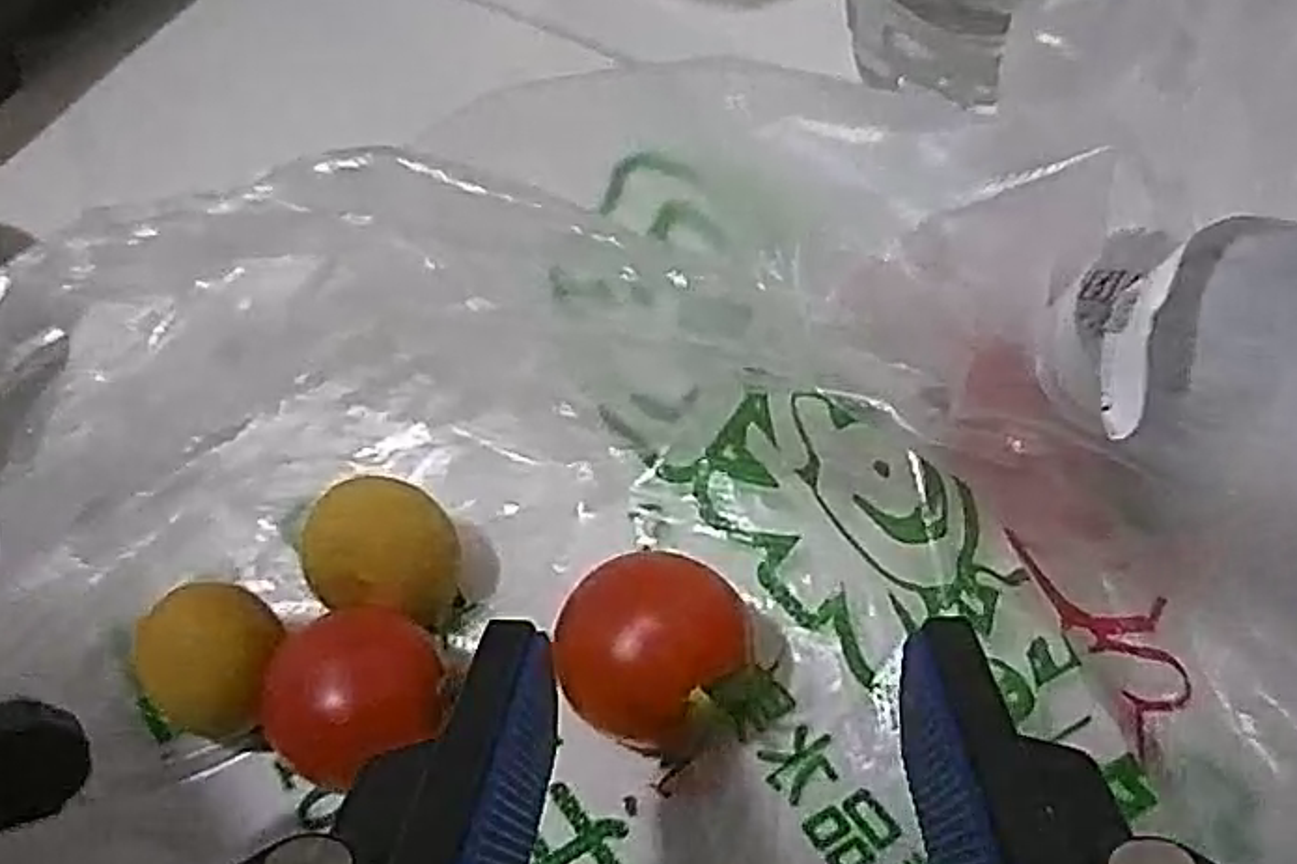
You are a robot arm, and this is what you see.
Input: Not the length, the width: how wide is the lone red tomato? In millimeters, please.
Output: In reality, the lone red tomato is 27mm wide.
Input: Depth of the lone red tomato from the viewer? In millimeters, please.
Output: In camera coordinates, the lone red tomato has a depth of 150mm.
